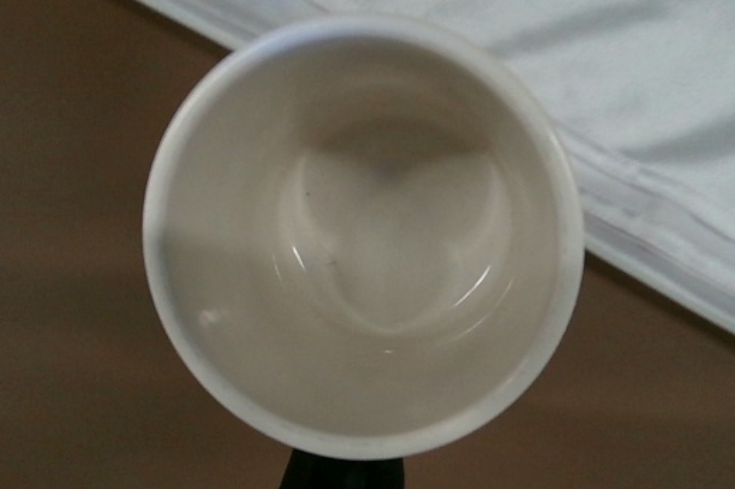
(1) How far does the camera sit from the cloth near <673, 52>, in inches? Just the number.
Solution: 10.2
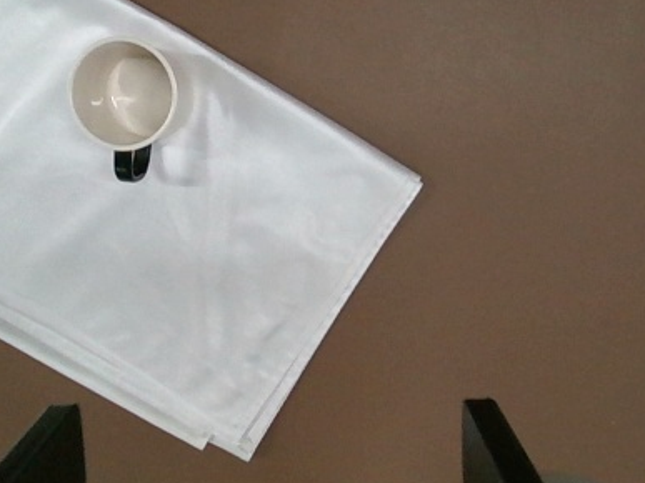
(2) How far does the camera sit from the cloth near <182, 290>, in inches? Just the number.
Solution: 25.4
